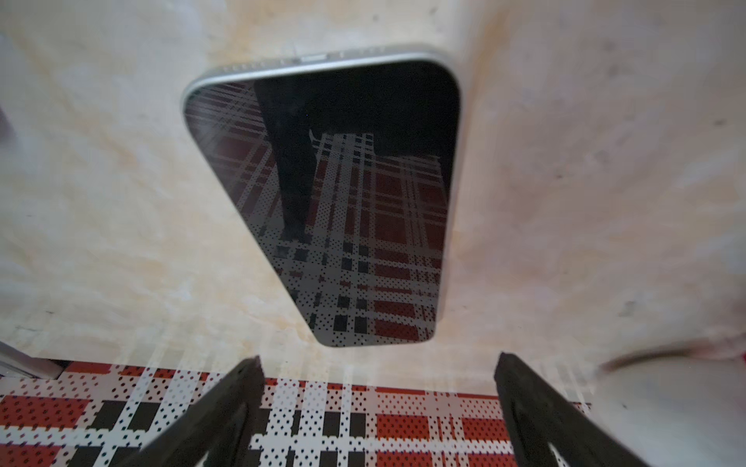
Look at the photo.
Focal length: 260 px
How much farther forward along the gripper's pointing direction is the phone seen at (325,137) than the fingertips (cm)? 1.6
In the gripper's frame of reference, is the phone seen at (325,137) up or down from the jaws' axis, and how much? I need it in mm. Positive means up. 76
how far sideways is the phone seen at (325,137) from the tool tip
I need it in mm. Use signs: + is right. -15
